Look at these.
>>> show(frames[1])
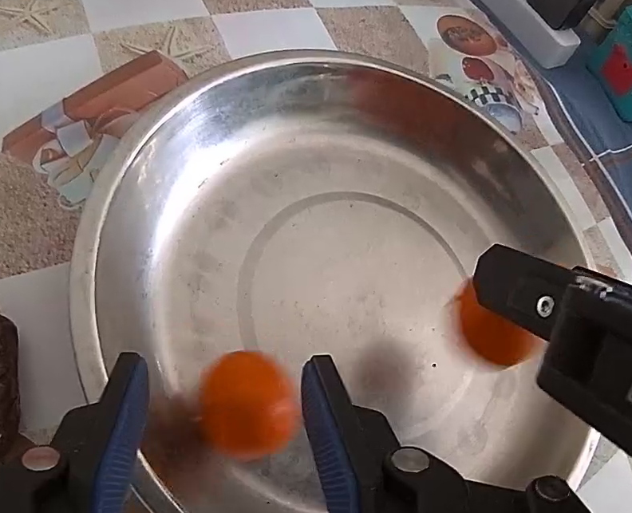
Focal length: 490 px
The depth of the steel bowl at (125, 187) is 163 mm.
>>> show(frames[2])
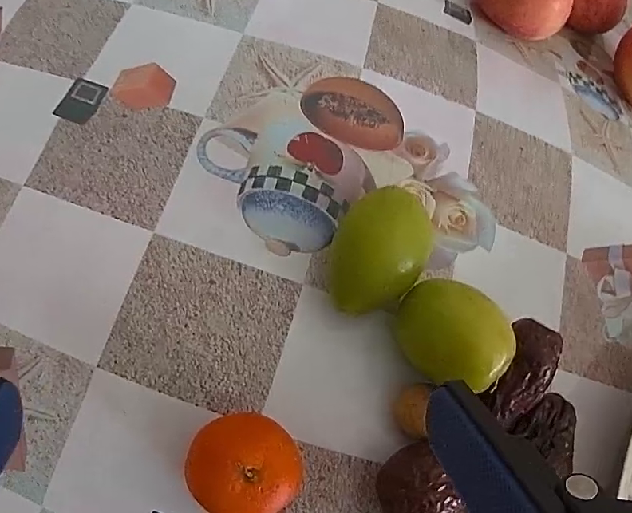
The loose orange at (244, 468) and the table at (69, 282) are 104 mm apart.
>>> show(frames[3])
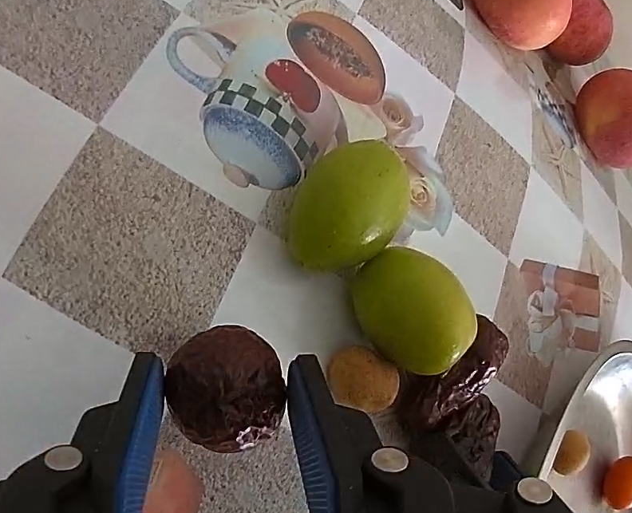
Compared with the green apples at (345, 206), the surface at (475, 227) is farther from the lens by 79 mm.
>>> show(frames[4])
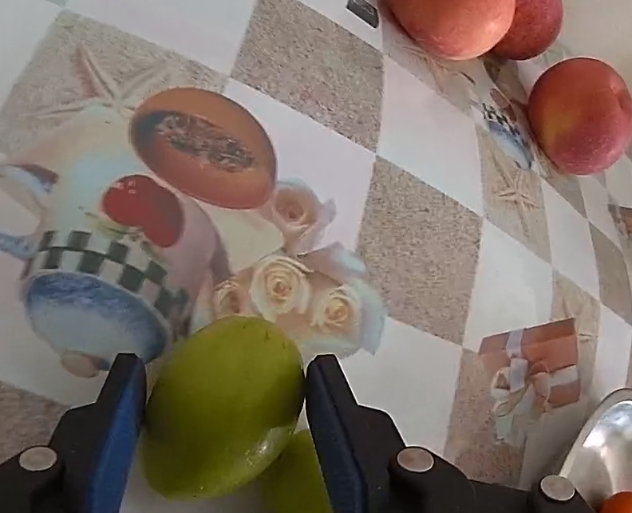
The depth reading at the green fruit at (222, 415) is 106 mm.
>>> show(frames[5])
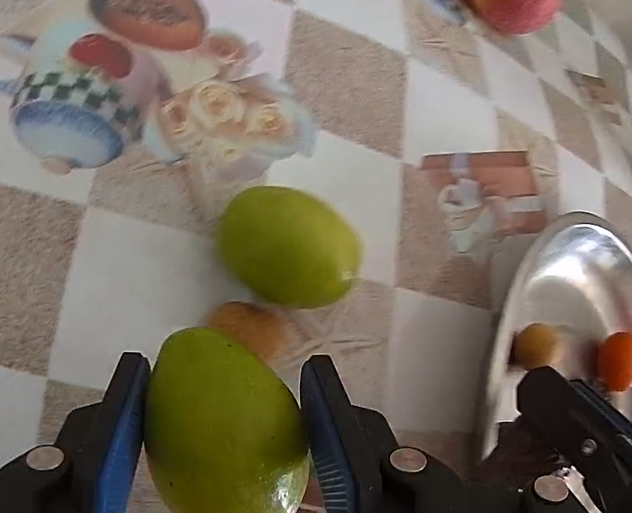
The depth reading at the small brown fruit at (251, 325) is 159 mm.
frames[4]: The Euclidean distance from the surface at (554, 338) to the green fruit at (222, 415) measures 210 mm.
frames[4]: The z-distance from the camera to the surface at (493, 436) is 211 mm.
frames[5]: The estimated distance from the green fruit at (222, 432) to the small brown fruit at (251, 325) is 65 mm.
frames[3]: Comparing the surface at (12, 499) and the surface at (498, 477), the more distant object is the surface at (498, 477).
